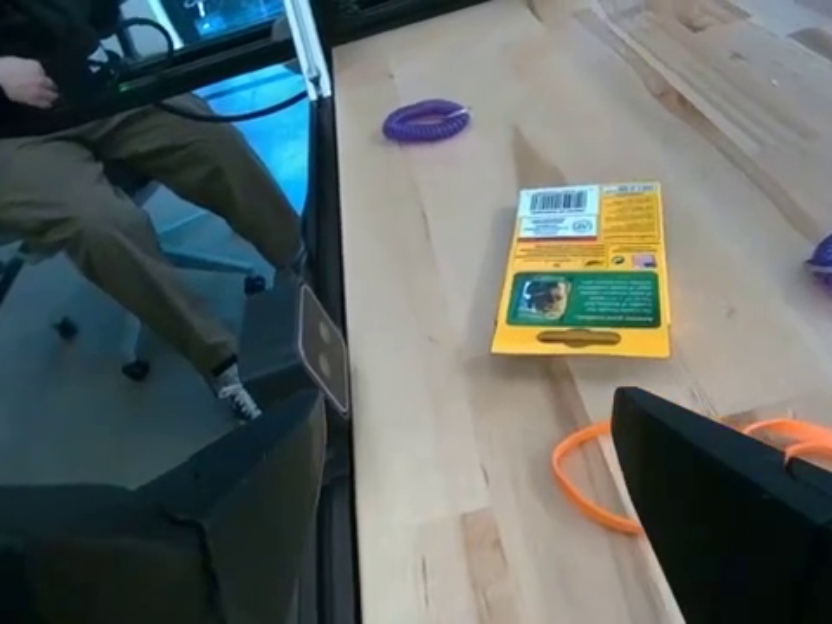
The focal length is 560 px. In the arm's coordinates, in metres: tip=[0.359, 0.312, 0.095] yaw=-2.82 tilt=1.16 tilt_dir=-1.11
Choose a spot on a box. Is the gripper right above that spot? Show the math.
Box: at (583, 292)
Going straight down, the gripper lands at: (557, 581)
Gap right in the picture ~ 0.031 m
Gap up in the picture ~ 0.115 m
Picture right, in the arm's axes = (cos(yaw), sin(yaw)) = (cos(-2.82), sin(-2.82)) = (-0.949, -0.316)
Picture up, in the arm's axes = (-sin(yaw), cos(yaw)) = (0.316, -0.949)
Move = gap right * picture right + gap up * picture up = 0.031 * (-0.949, -0.316) + 0.115 * (0.316, -0.949) = (0.007, -0.119) m
Goal = tip + move = (0.359, 0.312) + (0.007, -0.119) = (0.366, 0.193) m
Distance to move = sqrt(0.007**2 + (-0.119)**2) = 0.119 m
Lined up (within 0.02 m)? 0.119 >= 0.02, so no
